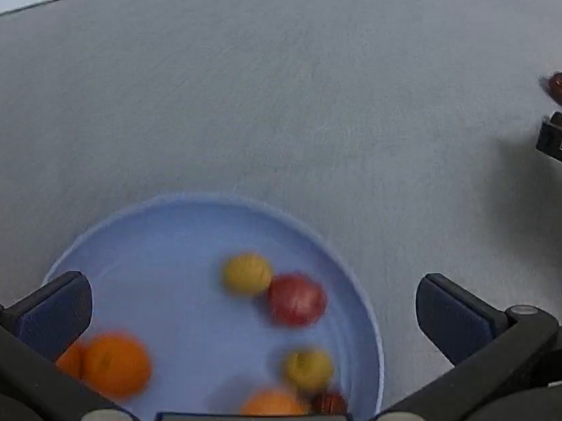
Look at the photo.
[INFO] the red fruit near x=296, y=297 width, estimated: 3.1 cm
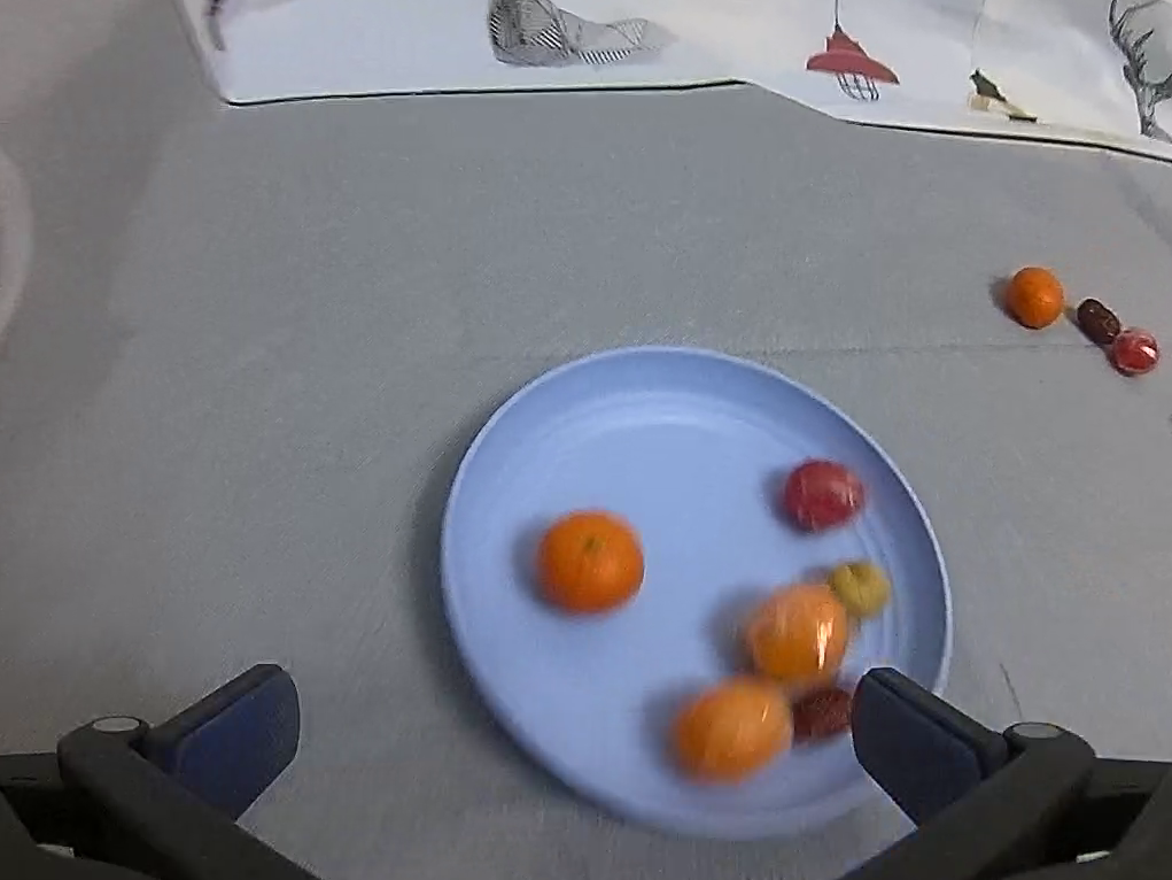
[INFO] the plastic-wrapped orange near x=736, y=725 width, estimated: 4.2 cm
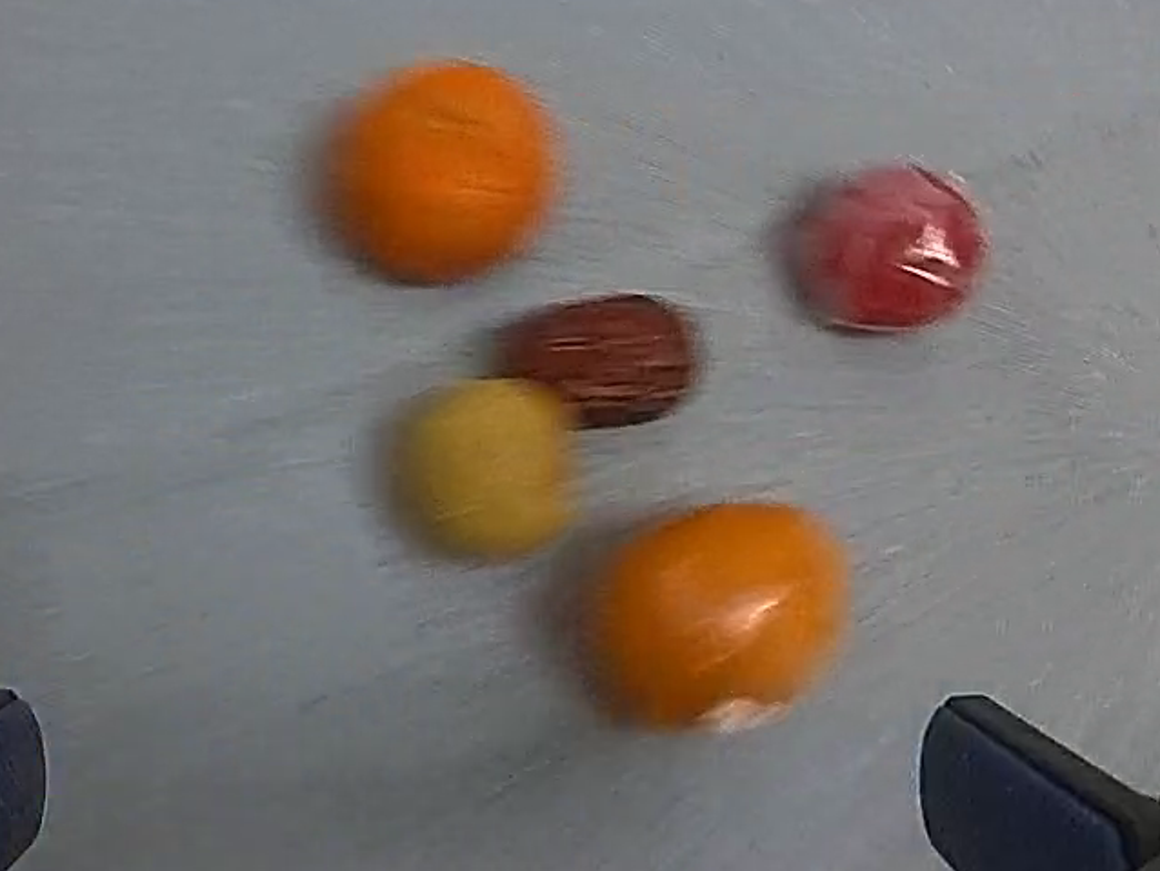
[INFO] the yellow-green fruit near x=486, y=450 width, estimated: 2.7 cm
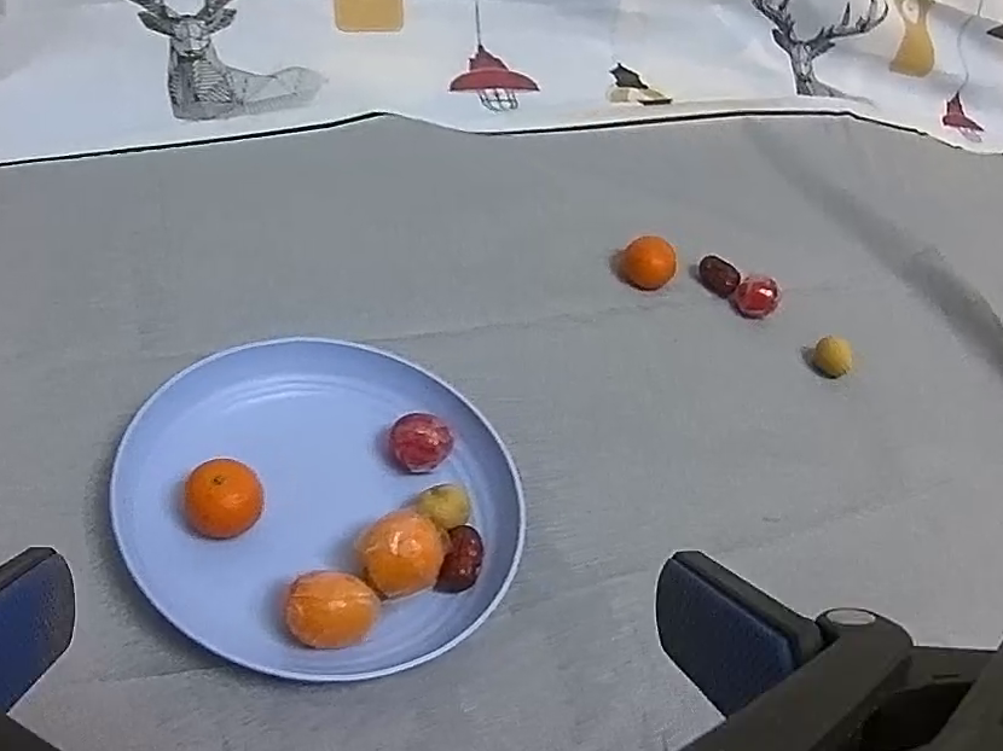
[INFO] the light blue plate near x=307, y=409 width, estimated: 19.7 cm
